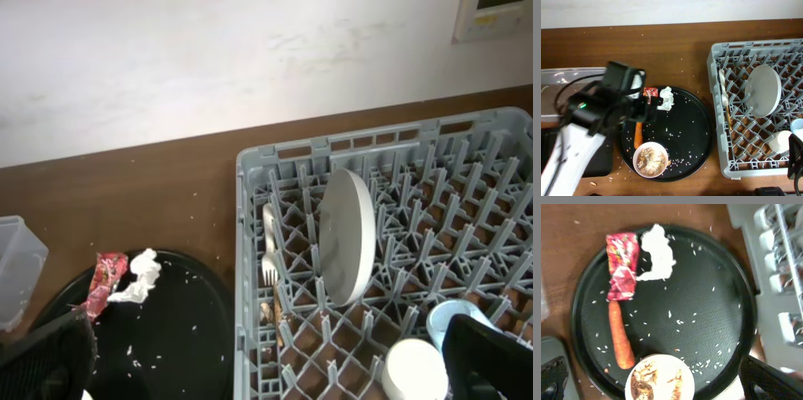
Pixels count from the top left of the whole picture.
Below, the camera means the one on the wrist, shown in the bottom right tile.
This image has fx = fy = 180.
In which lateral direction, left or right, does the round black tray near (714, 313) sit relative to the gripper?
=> Right
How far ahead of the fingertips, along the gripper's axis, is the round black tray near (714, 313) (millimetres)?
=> 251 millimetres
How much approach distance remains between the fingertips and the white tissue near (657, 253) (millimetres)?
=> 263 millimetres
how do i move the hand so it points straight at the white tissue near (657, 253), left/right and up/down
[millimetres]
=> Right: 5 millimetres; up: 10 millimetres
